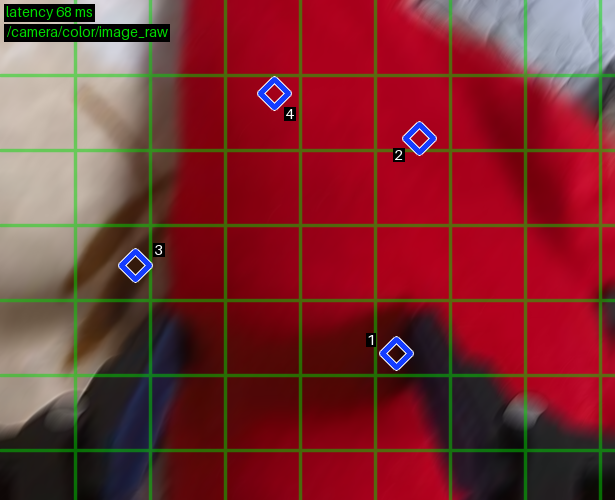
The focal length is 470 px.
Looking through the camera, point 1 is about 12.5 centimeters away.
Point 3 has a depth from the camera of 15.2 centimeters.
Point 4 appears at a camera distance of 14.7 centimeters.
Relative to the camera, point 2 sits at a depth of 16.2 centimeters.
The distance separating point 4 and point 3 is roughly 7.4 centimeters.
